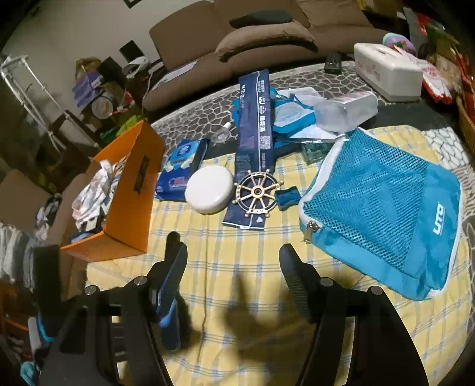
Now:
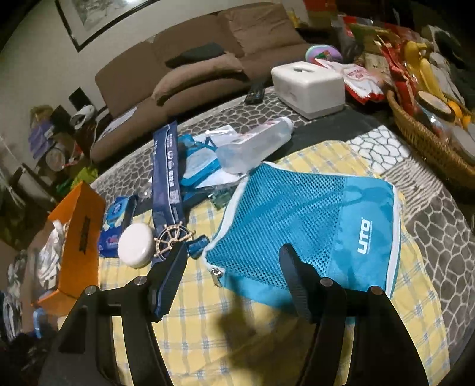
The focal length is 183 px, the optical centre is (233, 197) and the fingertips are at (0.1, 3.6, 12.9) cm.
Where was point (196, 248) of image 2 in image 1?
[286, 199]
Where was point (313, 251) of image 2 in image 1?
[400, 222]
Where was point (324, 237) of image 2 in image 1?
[410, 210]
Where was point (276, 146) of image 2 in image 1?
[367, 116]
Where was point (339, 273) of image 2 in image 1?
[421, 246]
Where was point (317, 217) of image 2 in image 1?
[404, 191]
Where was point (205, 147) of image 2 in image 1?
[293, 102]
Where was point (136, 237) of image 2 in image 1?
[213, 180]
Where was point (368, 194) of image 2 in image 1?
[443, 182]
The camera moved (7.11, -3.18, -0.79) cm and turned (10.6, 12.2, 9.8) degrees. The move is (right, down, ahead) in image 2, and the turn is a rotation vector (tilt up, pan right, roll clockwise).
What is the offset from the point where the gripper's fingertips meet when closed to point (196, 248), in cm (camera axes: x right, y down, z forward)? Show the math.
Match in image 1: (286, 199)
Lens distortion: small
Corrected for the turn = (286, 199) rotated by (-10.6, -12.2, -9.8) degrees = (249, 227)
Shift in x = 249 - 196 = 53 px
Pixels from centre = 249 - 233 = 16 px
Depth = (focal length * move right - pixels from centre * move ahead) / shift = (183 * 7.11 - 16 * (-0.79)) / 53 = (1301.13 - (-12.64)) / 53 = 1313.77 / 53 = 24.8 cm
Right of the camera ≈ -5.1 cm
Down from the camera ≈ 7.1 cm
Offset = (right, down, depth) - fingertips = (-5.1, 7.1, 24.8) - (0.1, 3.6, 12.9) = (-5.2, 3.5, 11.9) cm
Between the fingers? no
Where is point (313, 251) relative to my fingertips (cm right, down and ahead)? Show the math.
Match in image 1: (400, 222)
Lens distortion: too large to triangulate
Depth by eye ≈ 17.6 cm
Right of the camera ≈ 8.5 cm
Down from the camera ≈ 5.8 cm
Offset = (right, down, depth) - fingertips = (8.5, 5.8, 17.6) - (0.1, 3.6, 12.9) = (8.4, 2.2, 4.7) cm
Between the fingers? no
